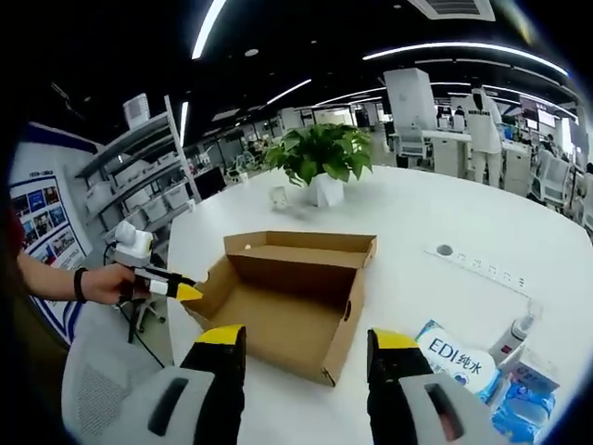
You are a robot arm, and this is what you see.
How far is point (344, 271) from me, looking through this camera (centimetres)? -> Roughly 28.9 centimetres
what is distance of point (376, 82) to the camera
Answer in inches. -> Roughly 162.7 inches
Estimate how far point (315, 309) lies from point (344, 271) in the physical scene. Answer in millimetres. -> Roughly 100 millimetres
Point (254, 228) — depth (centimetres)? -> Roughly 70.4 centimetres
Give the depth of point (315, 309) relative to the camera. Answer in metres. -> Roughly 0.336 metres
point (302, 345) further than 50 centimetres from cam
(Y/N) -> N
